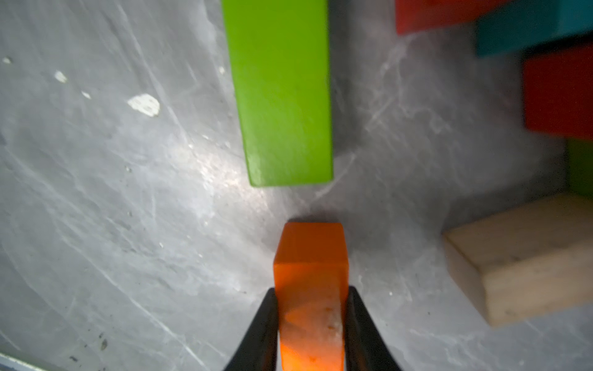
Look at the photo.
how far is it the orange block located at column 310, row 254 to the point at column 236, row 337
No need to be exact. Use a full sentence.

The segment joining the orange block located at column 310, row 254 and the point at column 236, row 337 has a length of 10 cm.

Need depth of the green bar located at column 282, row 96 from the camera. No need to be exact. Use a full sentence.

Measured from the camera, the green bar located at column 282, row 96 is 7 cm away.

I need to know if the orange block located at column 310, row 254 is closer than 5.2 cm to the camera. Yes or no?

no

Camera-to-point at column 458, row 303 range? No need to be exact. Use a full sentence.

The camera sees the point at column 458, row 303 at a depth of 12 cm.

distance from the green bar located at column 282, row 96 to the point at column 486, row 308? No need to be exact. Use a full sentence.

In the real scene, the green bar located at column 282, row 96 and the point at column 486, row 308 are separated by 12 cm, point to point.

